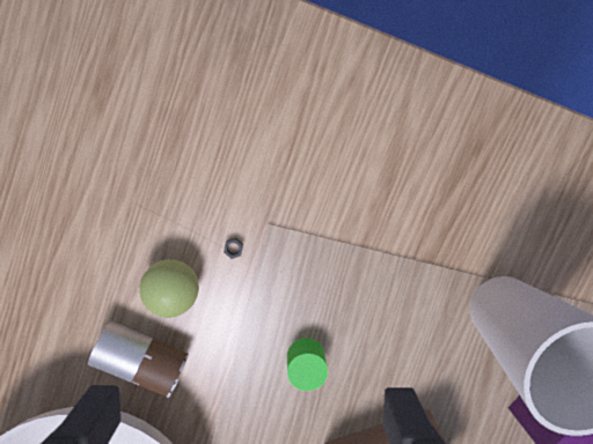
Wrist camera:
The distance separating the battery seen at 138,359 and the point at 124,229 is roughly 9 centimeters.
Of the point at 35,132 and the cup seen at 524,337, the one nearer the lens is the cup seen at 524,337.
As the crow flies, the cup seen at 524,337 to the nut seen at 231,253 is 20 centimeters.
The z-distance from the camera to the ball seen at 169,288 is 32 centimeters.
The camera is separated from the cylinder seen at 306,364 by 35 centimeters.
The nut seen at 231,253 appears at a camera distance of 35 centimeters.
